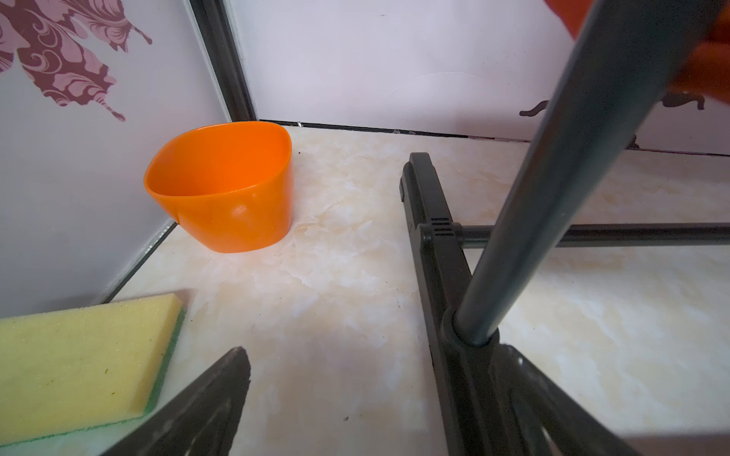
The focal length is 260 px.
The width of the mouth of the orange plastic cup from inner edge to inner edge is 0.110 meters.
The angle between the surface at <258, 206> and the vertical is 7°.
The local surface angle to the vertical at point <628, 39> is 9°.
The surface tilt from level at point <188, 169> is 79°.
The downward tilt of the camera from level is 46°.
